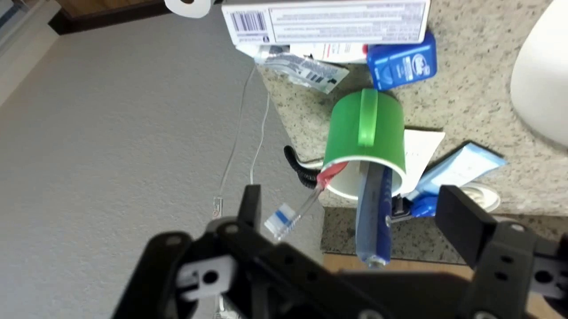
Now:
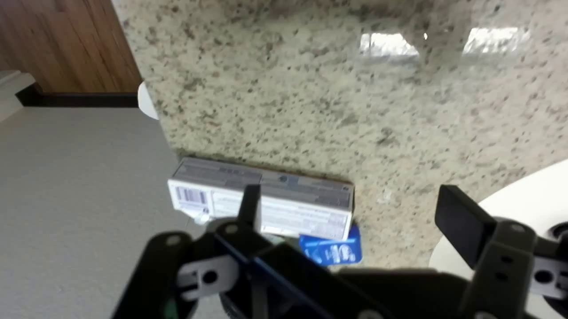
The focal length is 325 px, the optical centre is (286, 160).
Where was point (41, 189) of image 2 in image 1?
[100, 106]
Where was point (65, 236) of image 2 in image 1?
[134, 142]
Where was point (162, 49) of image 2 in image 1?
out of view
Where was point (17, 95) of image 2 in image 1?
[49, 24]
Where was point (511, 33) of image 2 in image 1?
out of view
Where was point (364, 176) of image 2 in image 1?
out of view
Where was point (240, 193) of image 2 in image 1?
[301, 4]
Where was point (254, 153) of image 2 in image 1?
out of view
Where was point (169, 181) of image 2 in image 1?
[223, 8]
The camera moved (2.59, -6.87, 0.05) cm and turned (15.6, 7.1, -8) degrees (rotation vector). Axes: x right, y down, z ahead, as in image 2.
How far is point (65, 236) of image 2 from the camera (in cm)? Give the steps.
Match in image 1: (134, 142)
Lens distortion: small
Without the rotation = (134, 142) rotated by (-15.6, -7.1, 8) degrees = (77, 207)
Parallax in y = 207 − 236 = -29 px
Pixels from centre = 207 − 160 = 47 px
Depth = (focal length × move down − pixels from centre × move ahead) ÷ parallax = (325 × (-6.87) − 47 × 0.05) ÷ (-29) = (-2232.75 − 2.35) ÷ (-29) = -2235.1 ÷ (-29) = 77.1 cm
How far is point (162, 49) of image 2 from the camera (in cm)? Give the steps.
Match in image 1: out of view, so can't triangulate
Estimated depth ≈ 20.8 cm
